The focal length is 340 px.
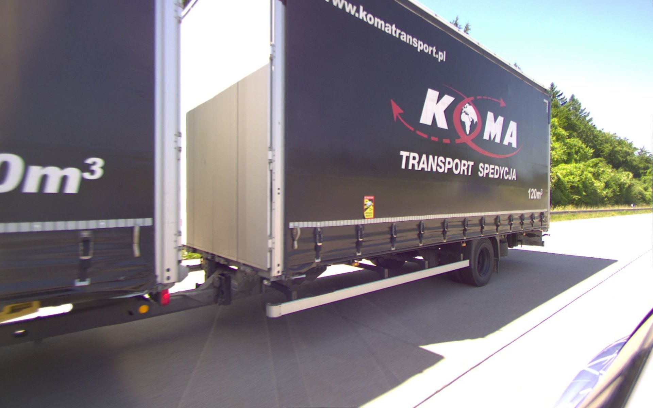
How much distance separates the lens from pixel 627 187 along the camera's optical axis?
55.8 metres

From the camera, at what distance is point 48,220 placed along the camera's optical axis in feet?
6.51

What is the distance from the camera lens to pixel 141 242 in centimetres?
842

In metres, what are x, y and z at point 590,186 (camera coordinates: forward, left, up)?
(42.25, -33.63, 1.63)

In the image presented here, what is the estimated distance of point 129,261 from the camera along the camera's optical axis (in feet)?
24.5

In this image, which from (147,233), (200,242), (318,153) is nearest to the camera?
(318,153)

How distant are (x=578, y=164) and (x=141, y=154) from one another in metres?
49.8

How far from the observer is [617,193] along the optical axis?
51431mm

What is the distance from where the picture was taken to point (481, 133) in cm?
555

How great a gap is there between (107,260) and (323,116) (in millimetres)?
6348

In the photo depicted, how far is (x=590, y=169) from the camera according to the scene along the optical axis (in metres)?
44.5

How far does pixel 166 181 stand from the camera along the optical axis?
15.8 feet

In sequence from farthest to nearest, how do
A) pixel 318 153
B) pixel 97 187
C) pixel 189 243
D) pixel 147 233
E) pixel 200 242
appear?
pixel 97 187 → pixel 147 233 → pixel 189 243 → pixel 200 242 → pixel 318 153

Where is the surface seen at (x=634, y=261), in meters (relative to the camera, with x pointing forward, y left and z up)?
(8.26, -7.65, -1.44)

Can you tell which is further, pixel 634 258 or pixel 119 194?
pixel 119 194

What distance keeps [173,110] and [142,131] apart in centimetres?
815

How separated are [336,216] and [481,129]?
142 inches

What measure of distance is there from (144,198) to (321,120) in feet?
31.8

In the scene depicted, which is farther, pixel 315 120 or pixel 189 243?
pixel 189 243

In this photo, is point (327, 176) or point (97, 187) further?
point (97, 187)

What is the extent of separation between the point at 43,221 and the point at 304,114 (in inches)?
88.8

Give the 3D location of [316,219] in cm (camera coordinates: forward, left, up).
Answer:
(333, 6, -19)

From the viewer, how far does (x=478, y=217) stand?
18.4 ft
